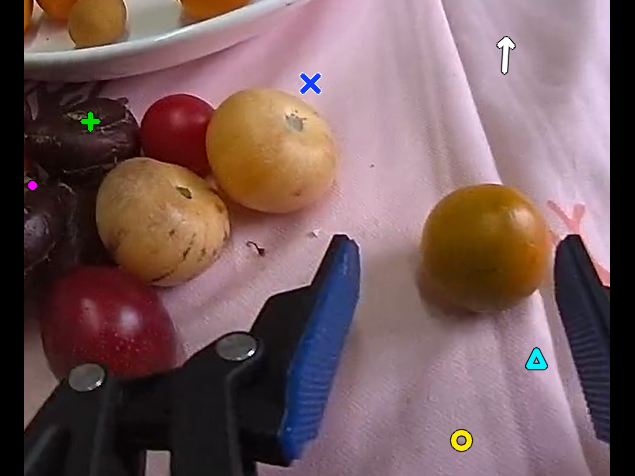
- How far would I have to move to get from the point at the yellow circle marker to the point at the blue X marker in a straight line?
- approximately 15.0 centimeters
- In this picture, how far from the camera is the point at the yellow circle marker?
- approximately 12.9 centimeters
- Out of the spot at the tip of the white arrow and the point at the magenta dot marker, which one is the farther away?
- the spot at the tip of the white arrow
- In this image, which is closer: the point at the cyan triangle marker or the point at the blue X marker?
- the point at the cyan triangle marker
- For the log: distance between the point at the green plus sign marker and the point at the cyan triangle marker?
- approximately 16.1 centimeters
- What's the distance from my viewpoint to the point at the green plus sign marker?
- approximately 16.6 centimeters
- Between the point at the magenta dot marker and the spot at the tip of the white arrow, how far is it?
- approximately 21.1 centimeters
